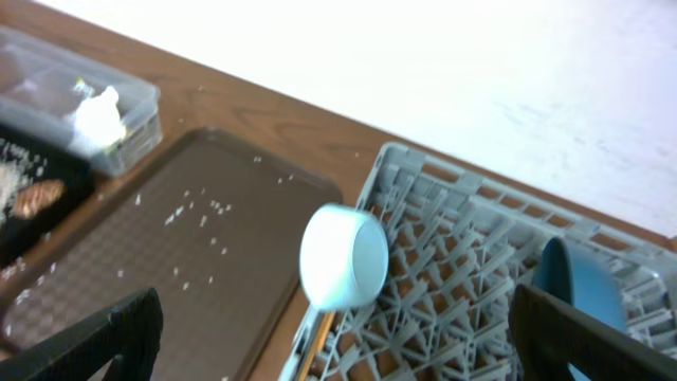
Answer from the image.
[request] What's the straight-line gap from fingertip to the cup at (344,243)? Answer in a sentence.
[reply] I'd put it at 248 millimeters.
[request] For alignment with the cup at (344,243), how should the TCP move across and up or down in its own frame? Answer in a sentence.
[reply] It's 8 millimeters right and 120 millimeters down in the gripper's frame.
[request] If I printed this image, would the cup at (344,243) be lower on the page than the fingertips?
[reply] No.
